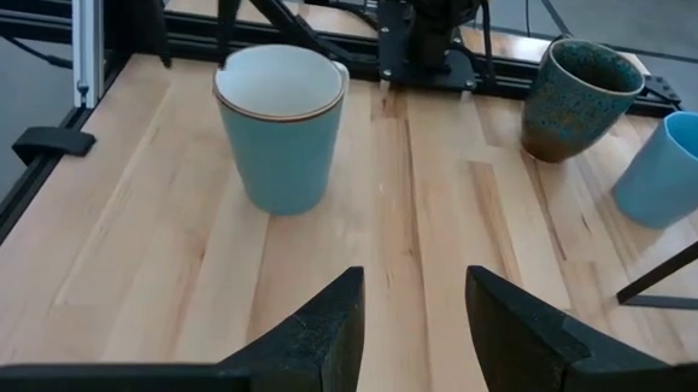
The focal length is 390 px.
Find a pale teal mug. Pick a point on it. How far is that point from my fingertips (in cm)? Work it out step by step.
Where the fingertips would meet: pixel (421, 280), depth ≈ 10.9 cm
Pale teal mug: pixel (280, 83), depth ≈ 28.7 cm
Forward = object depth - fingertip depth = 28.7 - 10.9 = 17.8 cm
Right of the fingertips ≈ -8.6 cm
Down from the fingertips ≈ -11.4 cm
Straight-line distance = √(forward² + right² + down²) = √(17.8² + (-8.6)² + (-11.4)²) = 22.8 cm
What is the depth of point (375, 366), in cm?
28.9
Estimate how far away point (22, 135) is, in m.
0.36
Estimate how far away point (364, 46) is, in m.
0.52
